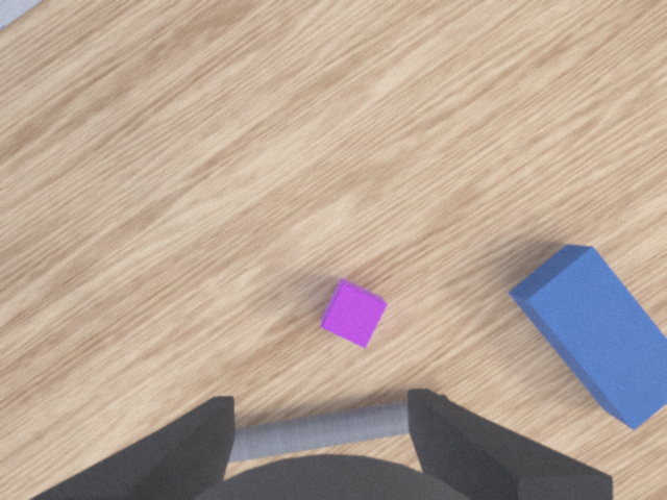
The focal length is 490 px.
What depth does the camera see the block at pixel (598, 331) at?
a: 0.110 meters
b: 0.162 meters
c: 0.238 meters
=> c
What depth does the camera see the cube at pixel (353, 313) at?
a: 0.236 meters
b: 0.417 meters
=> a
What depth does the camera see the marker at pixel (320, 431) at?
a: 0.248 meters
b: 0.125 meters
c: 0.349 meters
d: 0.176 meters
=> a
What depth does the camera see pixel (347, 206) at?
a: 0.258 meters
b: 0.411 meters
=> a
